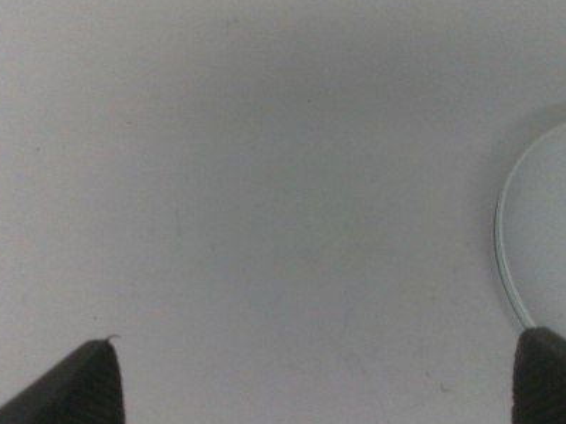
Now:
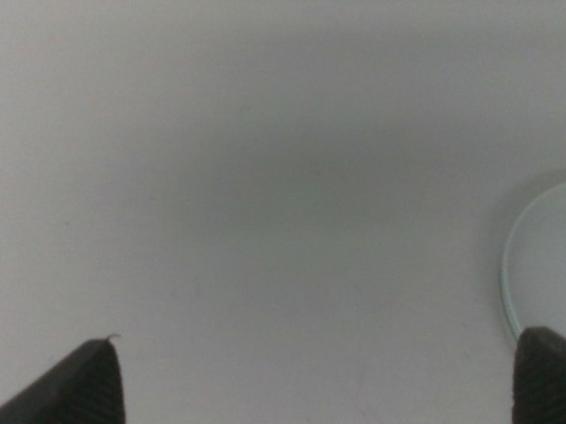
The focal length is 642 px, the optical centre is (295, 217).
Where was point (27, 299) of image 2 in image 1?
out of view
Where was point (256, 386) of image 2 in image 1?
[238, 330]
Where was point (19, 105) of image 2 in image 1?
out of view
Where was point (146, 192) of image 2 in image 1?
[125, 118]
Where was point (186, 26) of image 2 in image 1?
out of view
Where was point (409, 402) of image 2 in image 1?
[393, 349]
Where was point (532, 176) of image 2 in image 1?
[536, 111]
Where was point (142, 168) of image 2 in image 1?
[120, 90]
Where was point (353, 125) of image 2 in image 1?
[350, 48]
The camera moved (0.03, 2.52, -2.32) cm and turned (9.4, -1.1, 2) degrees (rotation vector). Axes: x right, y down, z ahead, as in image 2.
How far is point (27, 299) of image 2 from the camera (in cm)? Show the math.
Match in image 1: out of view, so can't triangulate
Estimated depth ≈ 37.6 cm
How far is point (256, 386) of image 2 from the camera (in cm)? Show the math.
Match in image 1: (238, 330)
Lens distortion: small
Corrected for the turn = (238, 330) rotated by (-9.4, 1.1, -2) degrees = (254, 444)
Parallax in y = 444 - 386 = 58 px
Pixels from centre = 444 - 217 = 227 px
Depth = (focal length · move down - pixels from centre · move ahead) / parallax = (642 · 2.52 - 227 · (-2.32)) / 58 = (1617.84 - (-526.64)) / 58 = 2144.48 / 58 = 37.0 cm
